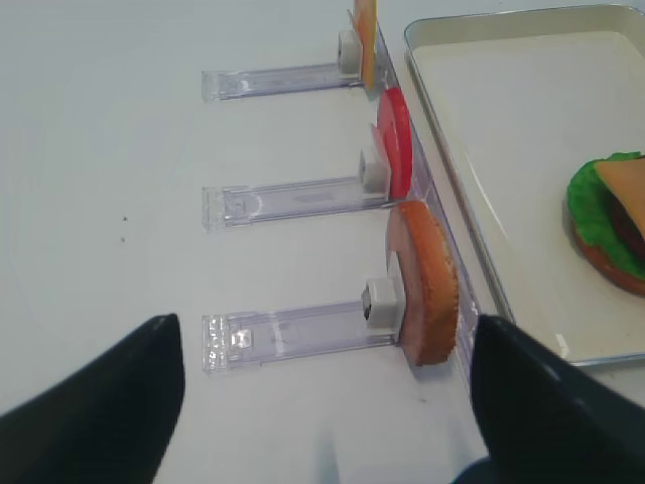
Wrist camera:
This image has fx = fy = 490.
Q1. I need the approach-axis distance from the fingertips to the cheese. Use cm.
A1. ~23.4 centimetres

Q2. Compared with the jaws, is the cheese on the left or the right?
A2. right

